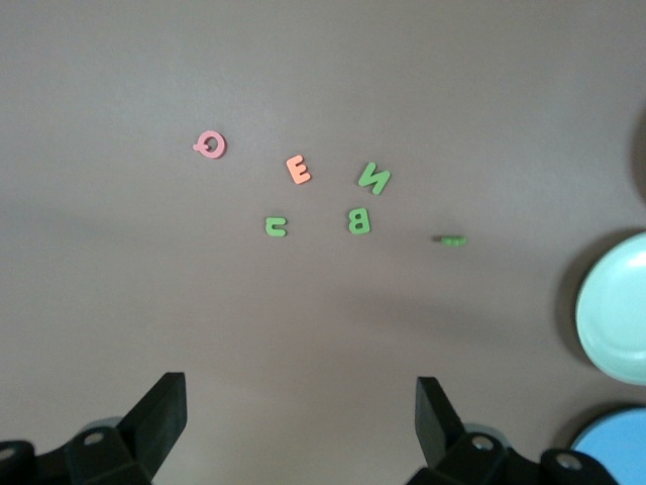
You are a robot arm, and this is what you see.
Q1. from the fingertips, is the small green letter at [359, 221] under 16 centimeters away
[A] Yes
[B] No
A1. [B]

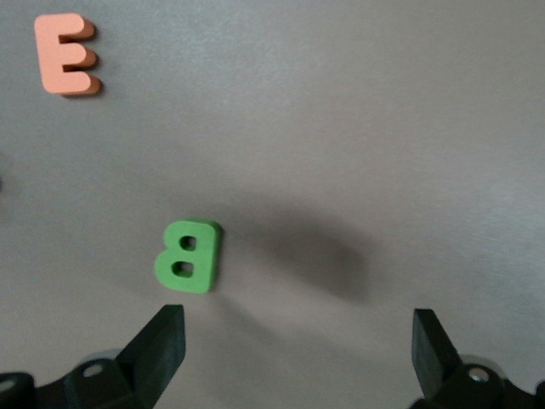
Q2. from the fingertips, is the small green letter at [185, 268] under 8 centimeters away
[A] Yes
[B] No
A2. [A]

